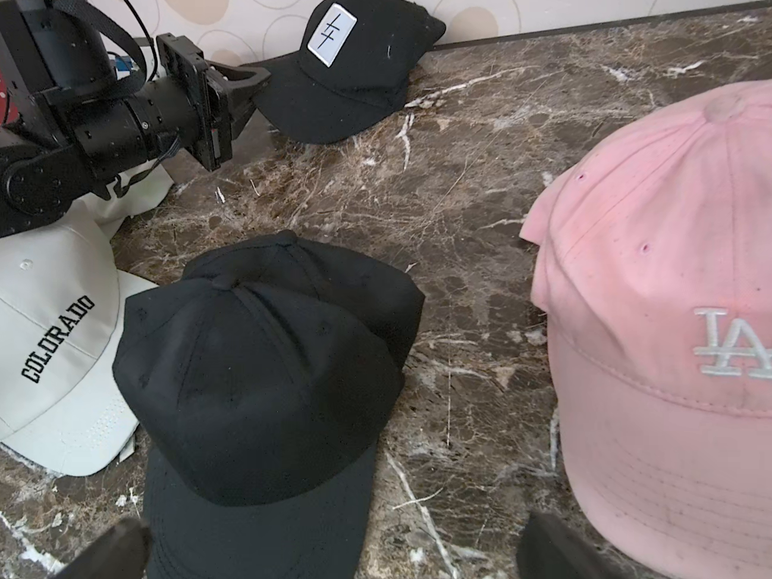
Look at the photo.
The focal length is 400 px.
Input: With only the camera's flash as light, would the black patch cap at x=348, y=72 receive more flash light than the pink cap at x=730, y=337?
A) no
B) yes
Output: A)
Input: A robot ignoring depth compares the image sizes of the black patch cap at x=348, y=72 and the pink cap at x=730, y=337. Would it underestimate or overestimate the true size of the black patch cap at x=348, y=72 relative to the pink cap at x=730, y=337?
A) underestimate
B) overestimate
Output: A)
Input: In the camera's view, which way would the black patch cap at x=348, y=72 need to slide to line up with the pink cap at x=730, y=337: right or left?
A) right
B) left
Output: A)
